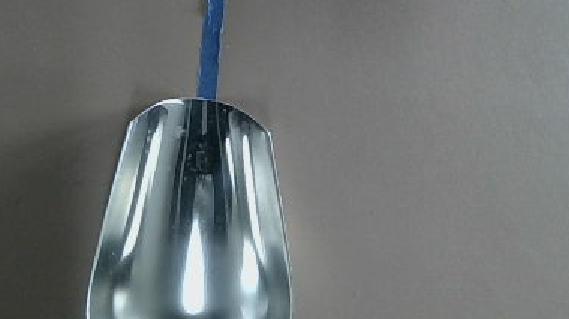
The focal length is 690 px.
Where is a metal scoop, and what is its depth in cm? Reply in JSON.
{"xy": [189, 291], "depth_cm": 34.0}
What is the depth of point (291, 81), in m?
0.358
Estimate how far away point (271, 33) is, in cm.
35.5
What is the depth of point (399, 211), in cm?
36.6
